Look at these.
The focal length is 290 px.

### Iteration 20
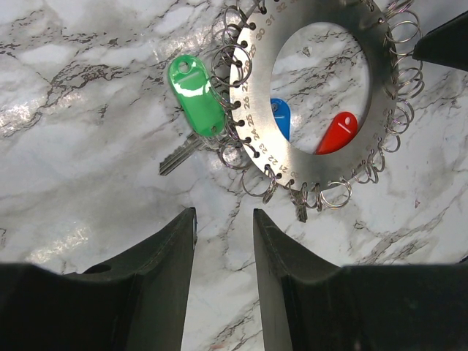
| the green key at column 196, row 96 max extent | 49 mm. |
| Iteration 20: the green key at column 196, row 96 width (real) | 20 mm. |

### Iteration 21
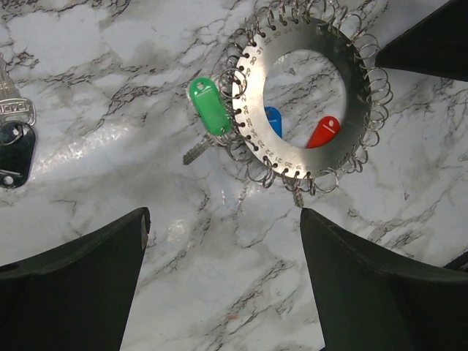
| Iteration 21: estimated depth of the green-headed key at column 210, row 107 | 232 mm. |
